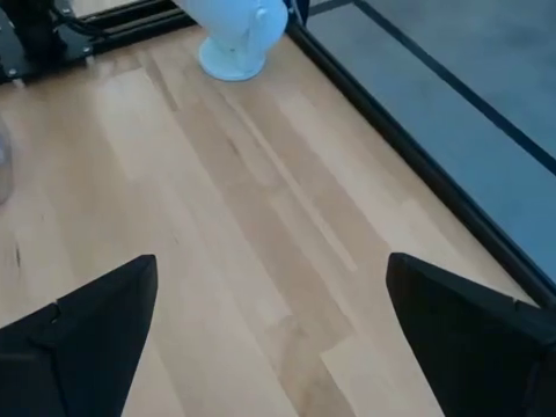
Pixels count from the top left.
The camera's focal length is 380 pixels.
Which sits further from the lens, point 57,375 or point 176,140?
[A] point 57,375
[B] point 176,140
[B] point 176,140
Is point 178,380 less than 30 cm out from the lens?
[A] Yes
[B] No
[B] No
Identify whichever of point 331,44 and point 379,214 lies farther from the camera.
[A] point 331,44
[B] point 379,214
[A] point 331,44
farther from camera: point 407,221 than point 519,326?
[A] No
[B] Yes
[B] Yes
Straight-line distance, point 379,214 to point 178,380?
[A] 47.7 cm
[B] 29.5 cm
[B] 29.5 cm
